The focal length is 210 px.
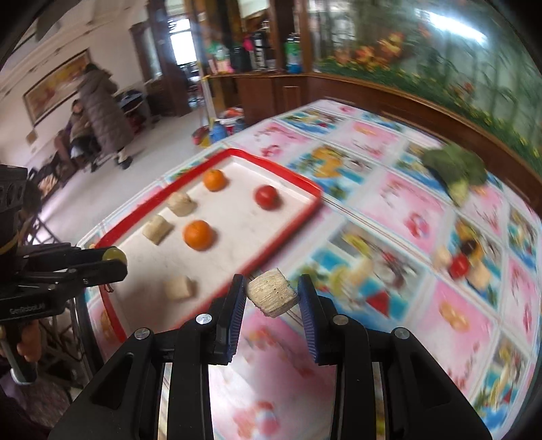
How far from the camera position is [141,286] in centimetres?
21.8

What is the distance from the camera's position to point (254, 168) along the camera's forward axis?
0.334m

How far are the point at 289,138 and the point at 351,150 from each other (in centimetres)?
13.1

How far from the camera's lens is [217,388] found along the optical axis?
0.145m

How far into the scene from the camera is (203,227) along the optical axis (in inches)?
9.22

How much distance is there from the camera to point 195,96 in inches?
130.80

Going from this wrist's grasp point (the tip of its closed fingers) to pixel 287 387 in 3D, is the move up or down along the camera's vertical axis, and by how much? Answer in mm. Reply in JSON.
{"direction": "down", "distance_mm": 105}

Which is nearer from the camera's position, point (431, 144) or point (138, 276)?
point (138, 276)

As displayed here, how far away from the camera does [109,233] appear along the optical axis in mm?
253

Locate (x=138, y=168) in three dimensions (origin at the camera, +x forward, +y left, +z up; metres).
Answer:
(2.037, 1.543, 0.673)

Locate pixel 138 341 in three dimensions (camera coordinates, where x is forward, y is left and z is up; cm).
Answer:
(5.8, 5.0, -4.4)

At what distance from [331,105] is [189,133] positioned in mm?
2424

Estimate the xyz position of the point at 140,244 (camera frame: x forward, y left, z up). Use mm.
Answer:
(264, 189, -28)

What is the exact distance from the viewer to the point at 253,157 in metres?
0.320

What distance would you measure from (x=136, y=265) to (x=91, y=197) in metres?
2.602

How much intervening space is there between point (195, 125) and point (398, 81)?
2605mm

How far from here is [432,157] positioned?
275mm

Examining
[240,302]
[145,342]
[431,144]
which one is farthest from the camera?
[431,144]

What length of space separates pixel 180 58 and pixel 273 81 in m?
2.990

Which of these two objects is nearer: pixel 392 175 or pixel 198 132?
pixel 392 175

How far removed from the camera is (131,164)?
216.5 cm

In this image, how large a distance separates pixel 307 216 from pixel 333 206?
0.042 m

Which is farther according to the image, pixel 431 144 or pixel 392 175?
pixel 431 144

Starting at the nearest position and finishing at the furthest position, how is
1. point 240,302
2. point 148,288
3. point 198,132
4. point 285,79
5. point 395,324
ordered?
point 240,302, point 395,324, point 148,288, point 285,79, point 198,132

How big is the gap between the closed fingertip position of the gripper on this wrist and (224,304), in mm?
46

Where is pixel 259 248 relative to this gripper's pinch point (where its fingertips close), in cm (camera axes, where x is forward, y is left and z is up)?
(11.1, 1.2, 1.0)

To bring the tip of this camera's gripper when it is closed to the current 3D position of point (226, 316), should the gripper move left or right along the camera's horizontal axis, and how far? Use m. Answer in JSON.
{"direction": "left", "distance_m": 0.019}
